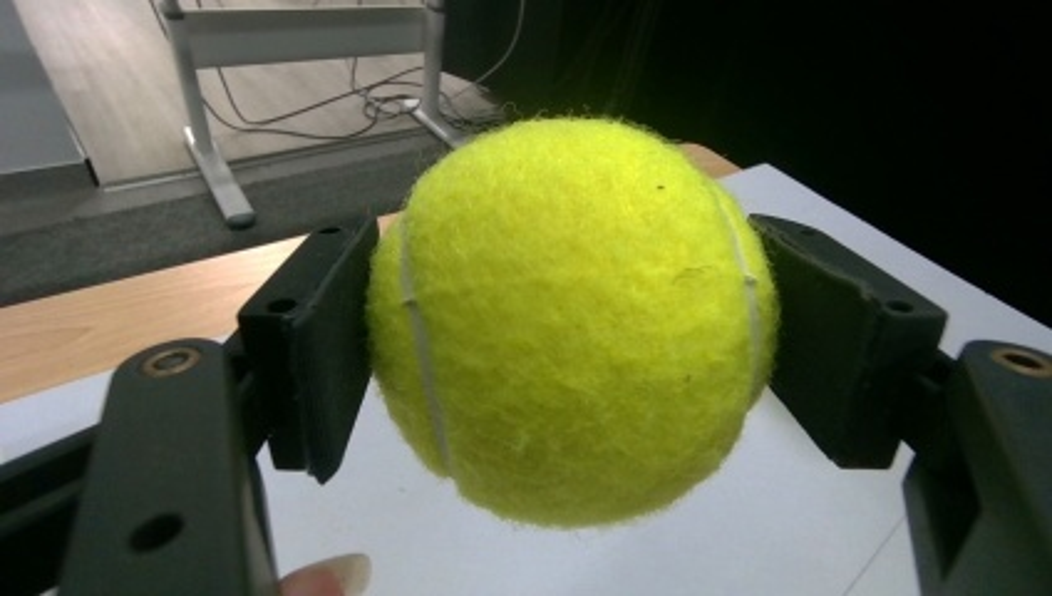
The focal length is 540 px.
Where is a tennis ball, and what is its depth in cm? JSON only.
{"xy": [571, 311], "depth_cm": 7.5}
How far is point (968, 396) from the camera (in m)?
0.067
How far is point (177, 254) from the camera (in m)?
1.350
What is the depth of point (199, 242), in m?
1.394
